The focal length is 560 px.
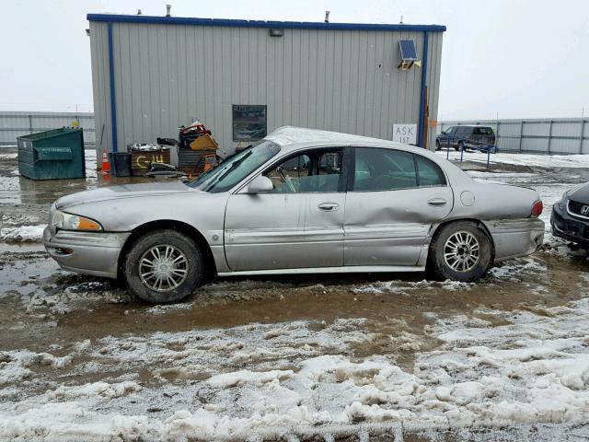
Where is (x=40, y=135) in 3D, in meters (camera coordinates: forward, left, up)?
(15.18, 6.93, 2.32)

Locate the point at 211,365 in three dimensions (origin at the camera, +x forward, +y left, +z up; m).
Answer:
(3.68, 0.55, -0.95)

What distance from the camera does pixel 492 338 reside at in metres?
4.19

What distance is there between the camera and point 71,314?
4.61 m

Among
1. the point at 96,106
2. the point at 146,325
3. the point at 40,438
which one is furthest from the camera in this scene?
the point at 96,106

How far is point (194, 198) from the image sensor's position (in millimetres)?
4992

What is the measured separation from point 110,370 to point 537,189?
12.4 meters

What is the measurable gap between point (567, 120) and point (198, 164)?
2684 cm

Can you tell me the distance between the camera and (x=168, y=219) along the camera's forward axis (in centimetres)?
486

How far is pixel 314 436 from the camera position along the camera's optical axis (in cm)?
286

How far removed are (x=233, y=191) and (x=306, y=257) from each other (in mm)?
903

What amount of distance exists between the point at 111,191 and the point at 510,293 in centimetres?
394

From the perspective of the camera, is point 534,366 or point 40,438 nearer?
point 40,438

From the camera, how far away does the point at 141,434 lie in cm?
284

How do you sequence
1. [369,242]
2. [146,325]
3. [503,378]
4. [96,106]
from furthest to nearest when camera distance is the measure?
[96,106] → [369,242] → [146,325] → [503,378]

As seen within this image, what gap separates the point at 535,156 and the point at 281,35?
19.6 metres

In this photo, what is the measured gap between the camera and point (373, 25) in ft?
53.5

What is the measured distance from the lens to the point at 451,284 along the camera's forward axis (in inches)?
216

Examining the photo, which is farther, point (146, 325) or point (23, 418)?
point (146, 325)

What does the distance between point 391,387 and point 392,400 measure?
0.47 ft

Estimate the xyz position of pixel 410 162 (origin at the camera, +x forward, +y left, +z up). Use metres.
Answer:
(5.57, -1.16, 0.58)

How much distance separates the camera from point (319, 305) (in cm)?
494
